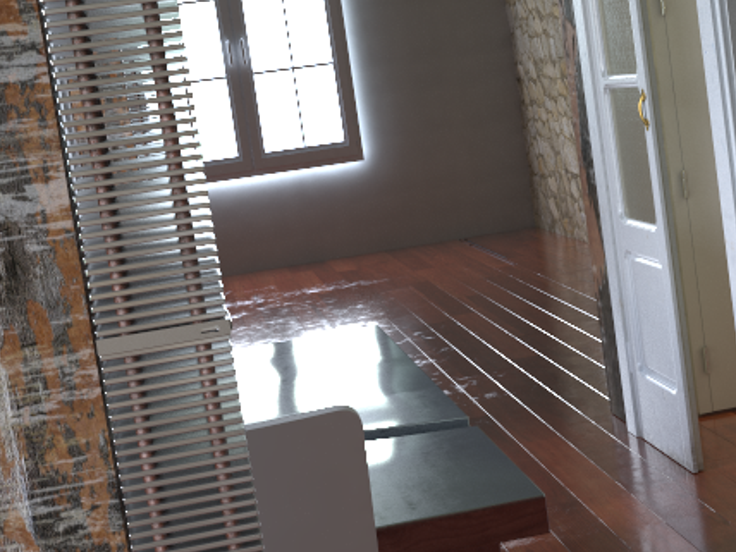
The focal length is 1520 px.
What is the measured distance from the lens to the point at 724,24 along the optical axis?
365cm

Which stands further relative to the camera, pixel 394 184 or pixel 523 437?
pixel 394 184

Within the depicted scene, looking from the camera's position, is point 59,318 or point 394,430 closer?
point 59,318

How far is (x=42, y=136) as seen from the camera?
4.34 ft

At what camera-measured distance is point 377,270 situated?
1012cm

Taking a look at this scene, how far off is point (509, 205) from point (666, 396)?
22.2ft

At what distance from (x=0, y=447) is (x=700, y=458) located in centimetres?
339

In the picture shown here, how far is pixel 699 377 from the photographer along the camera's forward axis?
5.05 m

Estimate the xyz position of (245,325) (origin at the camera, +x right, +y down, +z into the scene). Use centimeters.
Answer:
(-68, 28, 859)

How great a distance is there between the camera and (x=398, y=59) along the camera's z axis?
1107 cm

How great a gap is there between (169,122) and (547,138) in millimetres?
9395

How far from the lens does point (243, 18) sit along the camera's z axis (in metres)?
10.8

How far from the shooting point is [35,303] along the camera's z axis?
1339mm

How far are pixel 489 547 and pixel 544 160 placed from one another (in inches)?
327

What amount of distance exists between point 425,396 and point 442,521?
79 cm

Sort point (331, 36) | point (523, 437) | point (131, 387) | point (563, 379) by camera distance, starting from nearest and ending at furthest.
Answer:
point (131, 387) → point (523, 437) → point (563, 379) → point (331, 36)

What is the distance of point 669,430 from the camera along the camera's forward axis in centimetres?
461

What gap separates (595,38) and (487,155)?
21.4ft

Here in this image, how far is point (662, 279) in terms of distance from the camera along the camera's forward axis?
4470 mm

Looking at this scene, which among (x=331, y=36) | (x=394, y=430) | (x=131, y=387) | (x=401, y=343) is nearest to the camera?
(x=131, y=387)

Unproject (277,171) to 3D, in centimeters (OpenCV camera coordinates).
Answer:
(-64, -75, 1093)

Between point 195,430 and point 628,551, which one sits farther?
point 628,551

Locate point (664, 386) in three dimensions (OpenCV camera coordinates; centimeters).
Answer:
(91, 34, 461)
